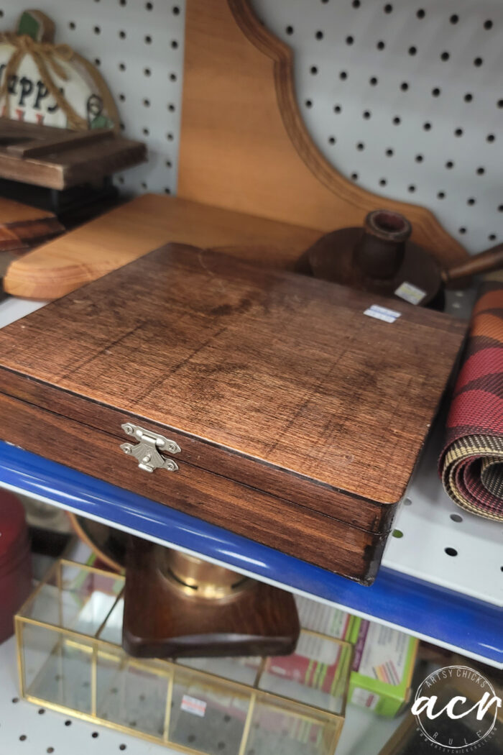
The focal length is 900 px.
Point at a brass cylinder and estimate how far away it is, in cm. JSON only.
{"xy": [200, 576], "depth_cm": 68.0}
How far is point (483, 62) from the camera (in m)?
0.67
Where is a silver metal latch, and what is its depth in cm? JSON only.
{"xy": [150, 449], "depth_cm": 49.9}
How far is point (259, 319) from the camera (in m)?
0.58
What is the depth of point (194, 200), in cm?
78.6
